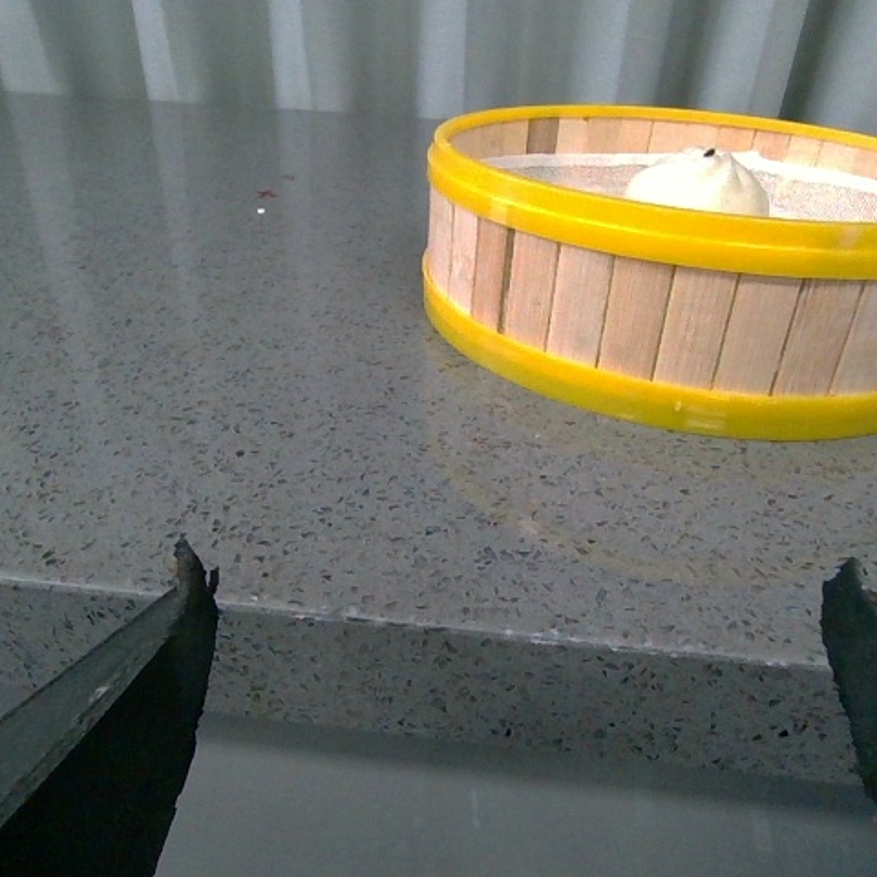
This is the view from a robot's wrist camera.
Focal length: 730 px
lateral and vertical TCP move to the white pleated bun (centimetres; use signs: + is right and down) ... +8.6, -2.1
TCP to the white pleated bun along tool axis (centimetres) ... 20.7
